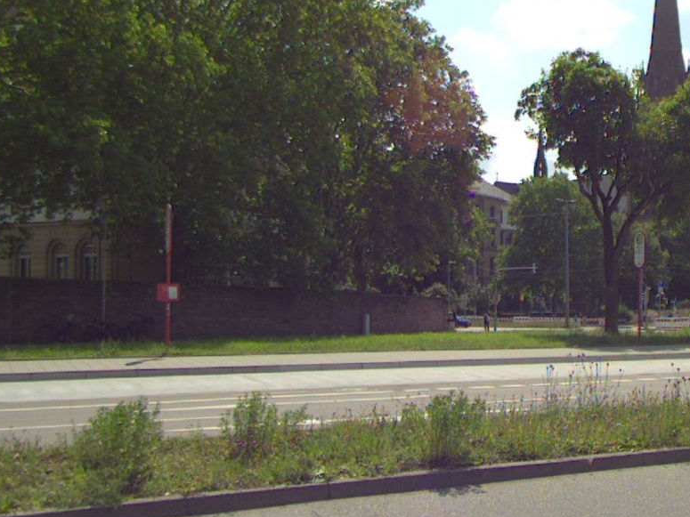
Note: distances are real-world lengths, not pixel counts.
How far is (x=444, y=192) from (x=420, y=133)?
11.5ft

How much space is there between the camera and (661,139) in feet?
105

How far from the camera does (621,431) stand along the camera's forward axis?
7866mm

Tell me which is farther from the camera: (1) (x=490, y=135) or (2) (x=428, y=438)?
(1) (x=490, y=135)

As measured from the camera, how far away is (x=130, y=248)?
5225 cm

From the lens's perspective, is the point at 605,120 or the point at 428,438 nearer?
the point at 428,438

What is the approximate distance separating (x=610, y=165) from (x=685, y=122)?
160 inches

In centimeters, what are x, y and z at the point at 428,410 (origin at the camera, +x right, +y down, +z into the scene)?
(69, 119, 706)

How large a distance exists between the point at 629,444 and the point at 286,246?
3239 centimetres

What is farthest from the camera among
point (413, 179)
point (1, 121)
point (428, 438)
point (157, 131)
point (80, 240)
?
point (80, 240)

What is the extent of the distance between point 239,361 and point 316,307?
25.6 metres

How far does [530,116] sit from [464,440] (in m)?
27.2

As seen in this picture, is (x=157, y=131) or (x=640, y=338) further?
(x=157, y=131)

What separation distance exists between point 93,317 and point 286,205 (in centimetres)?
966

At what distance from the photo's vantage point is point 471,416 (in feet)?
26.3

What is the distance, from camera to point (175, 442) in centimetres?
769

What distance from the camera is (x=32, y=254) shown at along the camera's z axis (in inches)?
2129

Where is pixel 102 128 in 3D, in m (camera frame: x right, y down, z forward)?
(-7.16, -3.75, 27.92)

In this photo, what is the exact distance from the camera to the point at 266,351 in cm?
2170

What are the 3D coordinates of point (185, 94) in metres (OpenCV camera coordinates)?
(-6.28, -6.36, 37.08)

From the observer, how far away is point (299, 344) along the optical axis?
2356cm

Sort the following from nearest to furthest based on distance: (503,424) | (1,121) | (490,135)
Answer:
(503,424) → (1,121) → (490,135)

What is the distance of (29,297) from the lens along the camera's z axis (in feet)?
109
